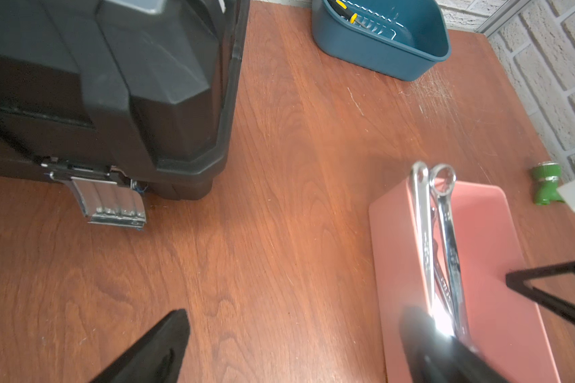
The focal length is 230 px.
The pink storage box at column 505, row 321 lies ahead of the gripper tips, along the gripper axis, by 0.105 m.
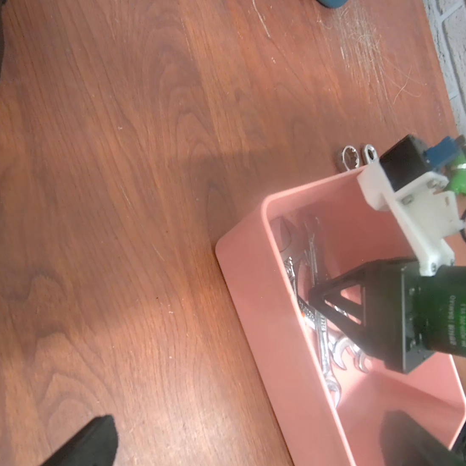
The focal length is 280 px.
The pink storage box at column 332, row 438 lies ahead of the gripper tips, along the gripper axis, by 0.052 m.
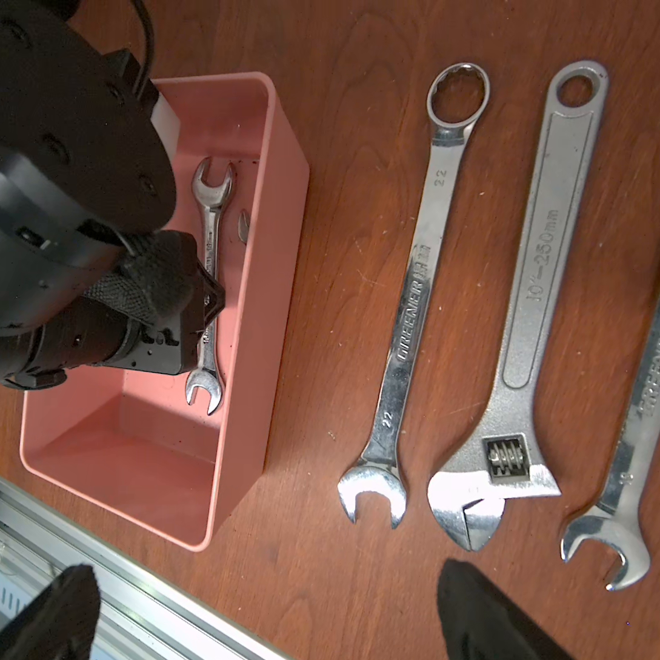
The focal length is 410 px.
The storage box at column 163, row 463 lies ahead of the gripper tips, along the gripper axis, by 0.180 m.
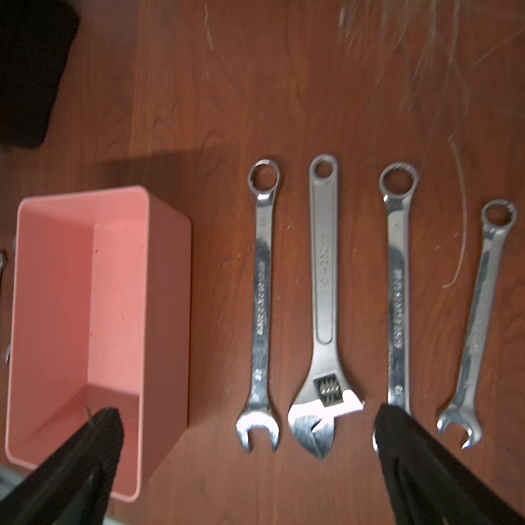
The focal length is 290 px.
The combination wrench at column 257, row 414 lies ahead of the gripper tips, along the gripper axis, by 0.127 m.
